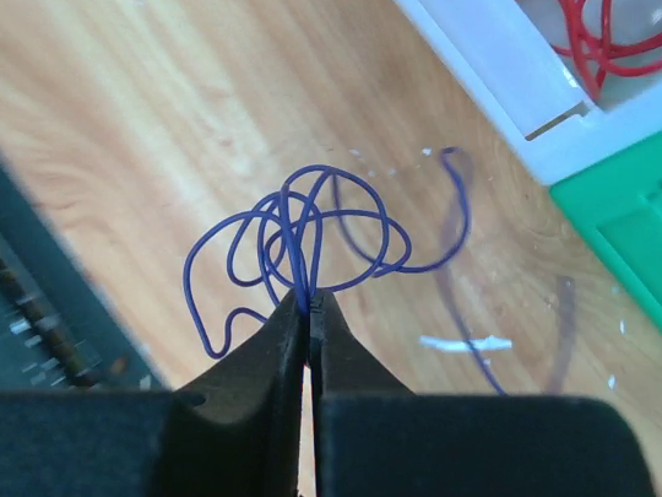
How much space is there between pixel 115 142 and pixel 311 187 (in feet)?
0.263

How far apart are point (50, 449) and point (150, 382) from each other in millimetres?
204

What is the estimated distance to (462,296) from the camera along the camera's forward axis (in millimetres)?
198

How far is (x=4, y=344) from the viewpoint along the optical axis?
22.8 cm

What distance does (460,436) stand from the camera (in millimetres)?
33

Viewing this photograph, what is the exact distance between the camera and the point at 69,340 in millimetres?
230

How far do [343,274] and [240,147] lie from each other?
2.45 inches

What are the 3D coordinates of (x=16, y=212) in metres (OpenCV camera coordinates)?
(-0.134, -0.015, 0.223)

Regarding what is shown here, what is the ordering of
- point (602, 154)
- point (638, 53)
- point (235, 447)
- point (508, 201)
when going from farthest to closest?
point (508, 201) > point (638, 53) > point (602, 154) > point (235, 447)

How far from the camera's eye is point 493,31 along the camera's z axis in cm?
14.2

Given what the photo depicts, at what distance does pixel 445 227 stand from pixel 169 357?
12.3 centimetres

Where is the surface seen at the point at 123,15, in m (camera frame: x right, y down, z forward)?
(-0.079, -0.089, 0.198)

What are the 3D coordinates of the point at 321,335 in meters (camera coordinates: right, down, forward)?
(-0.002, 0.017, 0.107)

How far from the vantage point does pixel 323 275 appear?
0.204 m

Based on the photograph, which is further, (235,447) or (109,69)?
(109,69)

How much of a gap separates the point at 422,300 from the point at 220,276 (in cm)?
7.9

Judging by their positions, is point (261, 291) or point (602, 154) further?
point (261, 291)

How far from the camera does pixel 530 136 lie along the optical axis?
0.497 feet

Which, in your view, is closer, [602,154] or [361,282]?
[602,154]

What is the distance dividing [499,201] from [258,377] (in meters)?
0.133

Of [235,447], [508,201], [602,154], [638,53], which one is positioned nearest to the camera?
[235,447]

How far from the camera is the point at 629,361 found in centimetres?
19.4

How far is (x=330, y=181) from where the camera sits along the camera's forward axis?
0.648ft
